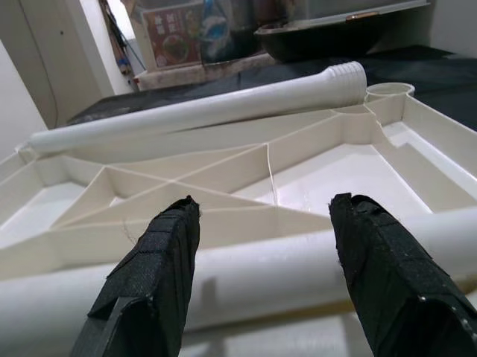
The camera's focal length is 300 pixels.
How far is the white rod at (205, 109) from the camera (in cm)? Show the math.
Physical size: about 39.8 cm
Opposite edges: (27, 142), (366, 81)
Size in the image = sqrt((366 - 27)^2 + (142 - 81)^2) = 344 px
Distance from the camera = focal length * physical size / size in the image = 300 * 39.8 / 344 = 34.7 cm
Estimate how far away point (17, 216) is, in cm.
31.2
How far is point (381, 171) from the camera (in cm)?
25.8
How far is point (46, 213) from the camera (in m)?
0.303
